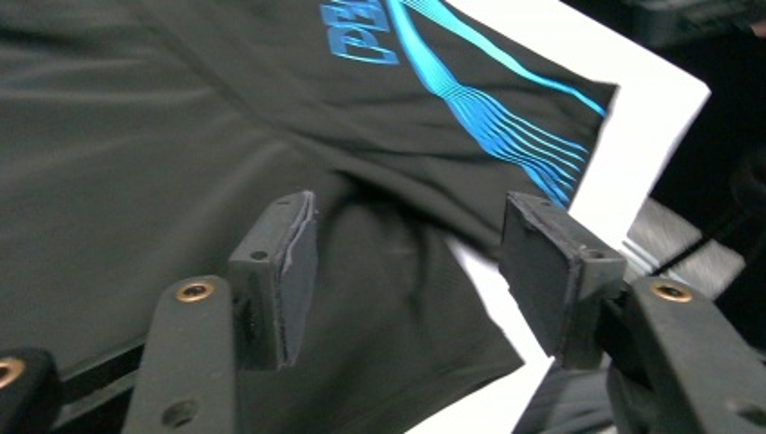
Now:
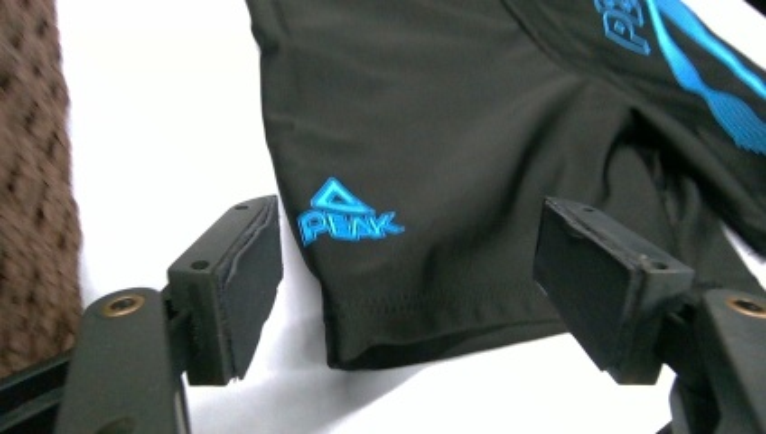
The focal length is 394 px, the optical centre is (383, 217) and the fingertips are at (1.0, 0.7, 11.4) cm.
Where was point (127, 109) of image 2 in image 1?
out of view
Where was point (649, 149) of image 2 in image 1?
[382, 202]
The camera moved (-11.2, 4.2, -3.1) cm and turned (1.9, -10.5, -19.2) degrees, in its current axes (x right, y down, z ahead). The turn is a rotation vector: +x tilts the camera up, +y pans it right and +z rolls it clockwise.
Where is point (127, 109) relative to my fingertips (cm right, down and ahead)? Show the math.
Match in image 1: out of view, so can't triangulate
Estimated depth: about 15.1 cm
Right of the camera = (x - centre x) * depth / focal length = (127 - 383) * 15.1 / 394 = -9.8 cm
Down from the camera = (y - centre y) * depth / focal length = (109 - 217) * 15.1 / 394 = -4.1 cm
Offset = (right, down, depth) - fingertips = (-9.8, -4.1, 15.1) - (1.0, 0.7, 11.4) = (-10.8, -4.8, 3.7) cm
Would closing now pinch that exact spot? no
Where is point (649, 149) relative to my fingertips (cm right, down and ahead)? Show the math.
Match in image 1: (382, 202)
Lens distortion: small
Corrected for the turn = (382, 202) rotated by (-1.9, 10.5, 19.2) degrees = (457, 227)
Shift in x = 457 - 649 = -192 px
Pixels from centre = 457 - 383 = 74 px
Depth = (focal length * move right - pixels from centre * move ahead) / shift = (394 * (-11.2) - 74 * (-3.1)) / (-192) = (-4412.8 - (-229.4)) / (-192) = -4183.4 / (-192) = 21.8 cm
Right of the camera: about 14.9 cm
Down from the camera: about -3.8 cm
Offset = (right, down, depth) - fingertips = (14.9, -3.8, 21.8) - (1.0, 0.7, 11.4) = (13.9, -4.5, 10.4) cm
Would closing now pinch that exact spot? no
